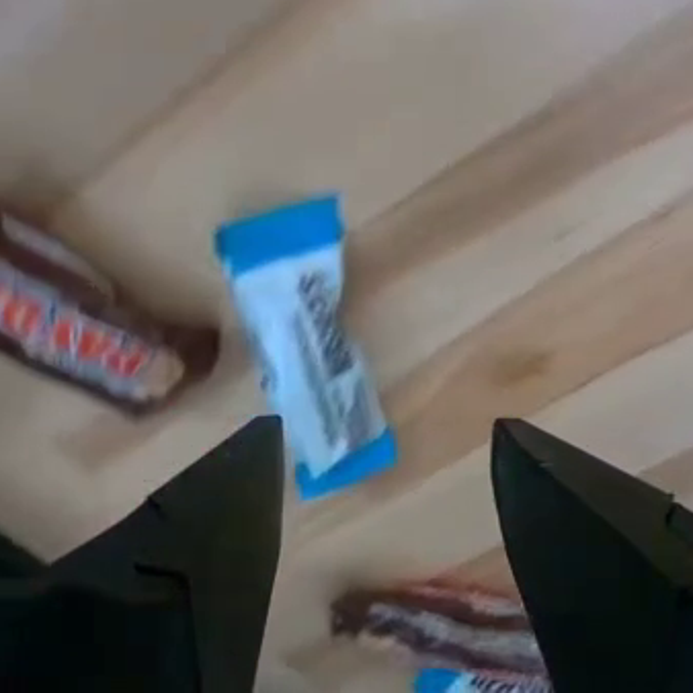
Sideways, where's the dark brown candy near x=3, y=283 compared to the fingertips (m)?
left: 0.09m

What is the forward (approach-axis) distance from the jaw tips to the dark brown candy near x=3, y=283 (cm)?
approx. 6cm

